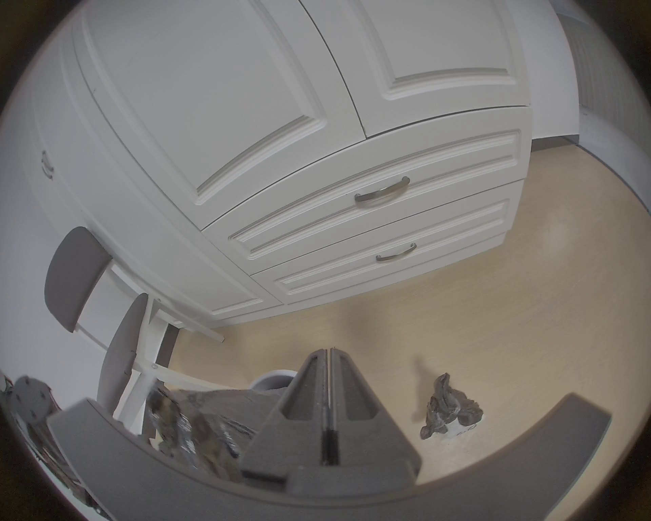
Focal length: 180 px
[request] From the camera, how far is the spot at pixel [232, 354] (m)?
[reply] The depth is 0.655 metres.
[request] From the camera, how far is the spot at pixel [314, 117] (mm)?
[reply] 221 millimetres from the camera.
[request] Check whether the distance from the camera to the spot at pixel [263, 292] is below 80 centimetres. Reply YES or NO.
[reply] YES
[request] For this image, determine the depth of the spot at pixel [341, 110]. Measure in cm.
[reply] Roughly 21.3 centimetres.
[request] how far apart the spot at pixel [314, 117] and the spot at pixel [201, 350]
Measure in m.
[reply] Roughly 1.079 metres.
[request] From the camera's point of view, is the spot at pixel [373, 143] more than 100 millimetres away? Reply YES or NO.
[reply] YES
